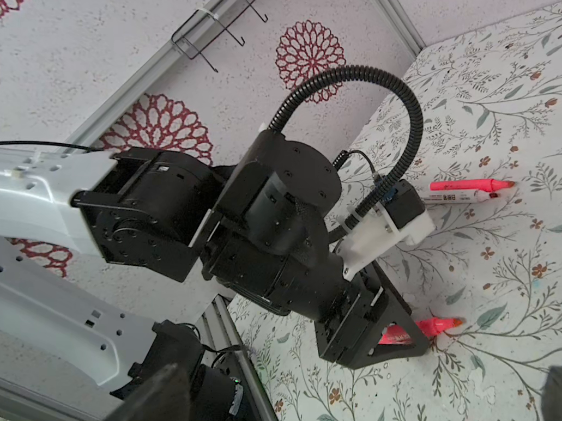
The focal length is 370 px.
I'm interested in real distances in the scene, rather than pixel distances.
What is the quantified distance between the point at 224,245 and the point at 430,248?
25.1cm

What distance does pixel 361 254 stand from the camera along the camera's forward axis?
309mm

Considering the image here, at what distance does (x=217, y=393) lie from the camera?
1.636 ft

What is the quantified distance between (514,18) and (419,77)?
0.211 meters

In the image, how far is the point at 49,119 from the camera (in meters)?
0.707

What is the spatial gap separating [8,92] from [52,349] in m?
0.451

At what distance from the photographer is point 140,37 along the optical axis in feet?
2.360

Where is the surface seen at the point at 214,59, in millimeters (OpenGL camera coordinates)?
(-123, 285, -761)

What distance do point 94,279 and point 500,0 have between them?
90.9cm

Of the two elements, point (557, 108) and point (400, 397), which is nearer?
point (400, 397)

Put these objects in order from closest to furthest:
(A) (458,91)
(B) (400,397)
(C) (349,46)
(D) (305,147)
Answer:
(D) (305,147) → (B) (400,397) → (A) (458,91) → (C) (349,46)

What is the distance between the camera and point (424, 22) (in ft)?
2.634

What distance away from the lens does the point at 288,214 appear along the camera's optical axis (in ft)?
0.803

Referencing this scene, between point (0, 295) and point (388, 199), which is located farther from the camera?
point (0, 295)

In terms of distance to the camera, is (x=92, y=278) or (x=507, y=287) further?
(x=92, y=278)

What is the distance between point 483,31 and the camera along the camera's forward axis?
627mm

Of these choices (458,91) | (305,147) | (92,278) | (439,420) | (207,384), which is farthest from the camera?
(92,278)

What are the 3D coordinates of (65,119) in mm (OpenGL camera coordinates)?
(-350, 150, -714)

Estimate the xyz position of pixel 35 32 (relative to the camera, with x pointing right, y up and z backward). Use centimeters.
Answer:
(-38.1, 27.4, -68.0)

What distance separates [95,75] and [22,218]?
0.492 metres

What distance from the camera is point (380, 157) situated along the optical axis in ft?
2.114

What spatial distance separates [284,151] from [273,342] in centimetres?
37.6

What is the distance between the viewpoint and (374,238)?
306 millimetres
